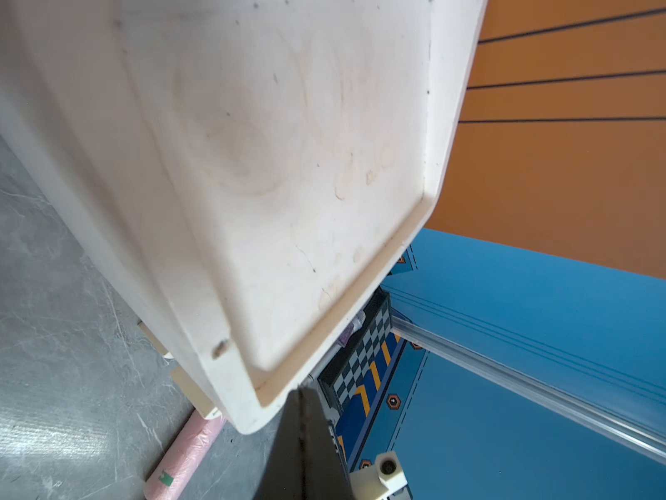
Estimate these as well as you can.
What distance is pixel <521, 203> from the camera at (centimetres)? About 35.8 cm.
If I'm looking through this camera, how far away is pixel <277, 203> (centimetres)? That's 13.0 cm.
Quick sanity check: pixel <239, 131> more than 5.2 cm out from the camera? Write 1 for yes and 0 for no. 1
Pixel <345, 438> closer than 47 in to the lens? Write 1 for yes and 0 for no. 1
